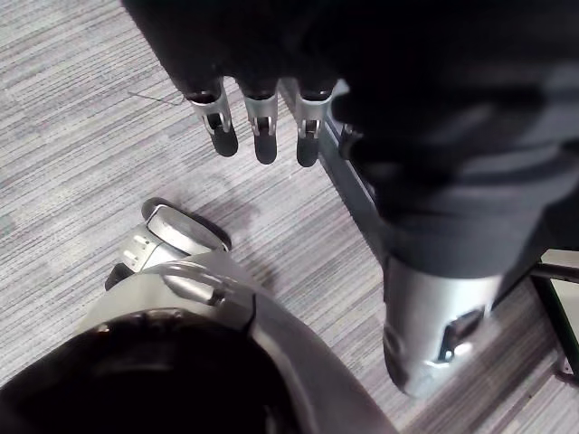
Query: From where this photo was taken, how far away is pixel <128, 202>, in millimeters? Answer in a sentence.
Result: Pixel <128, 202> lies at roughly 542 mm from the camera.
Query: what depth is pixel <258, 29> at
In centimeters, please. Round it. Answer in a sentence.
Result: The distance between the lens and pixel <258, 29> is 7 cm.
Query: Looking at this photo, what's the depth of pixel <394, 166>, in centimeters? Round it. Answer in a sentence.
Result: Along the camera's viewing axis, pixel <394, 166> is 7 cm out.
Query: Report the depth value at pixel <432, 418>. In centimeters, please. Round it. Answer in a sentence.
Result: From the lens, pixel <432, 418> is about 68 cm away.
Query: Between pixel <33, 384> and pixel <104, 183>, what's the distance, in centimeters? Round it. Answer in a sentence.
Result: Going straight from pixel <33, 384> to pixel <104, 183> covers 53 cm.
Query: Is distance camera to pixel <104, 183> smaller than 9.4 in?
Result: No
